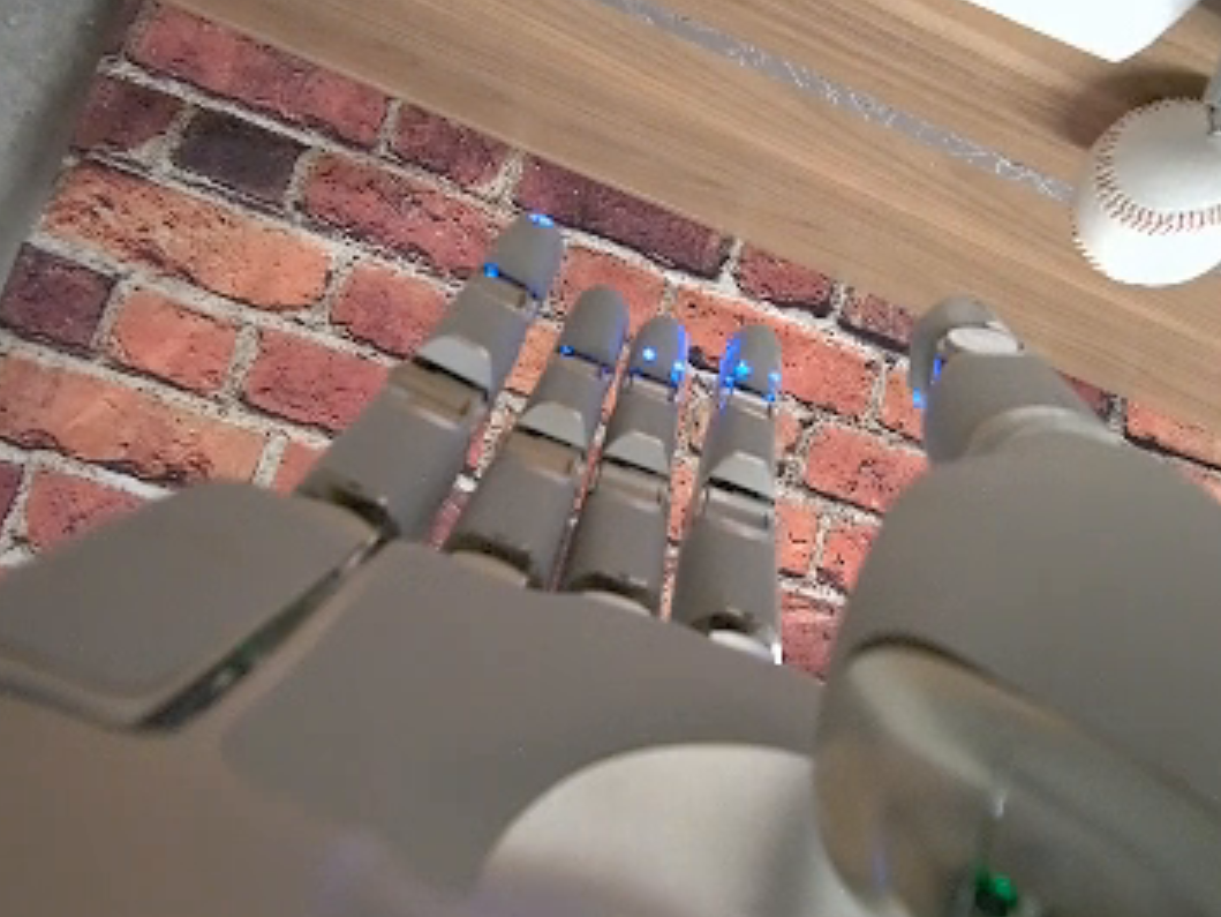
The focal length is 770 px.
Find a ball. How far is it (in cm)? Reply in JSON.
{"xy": [1174, 195], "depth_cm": 30.9}
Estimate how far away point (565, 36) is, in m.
0.44
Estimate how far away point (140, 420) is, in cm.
56.4
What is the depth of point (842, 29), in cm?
35.9
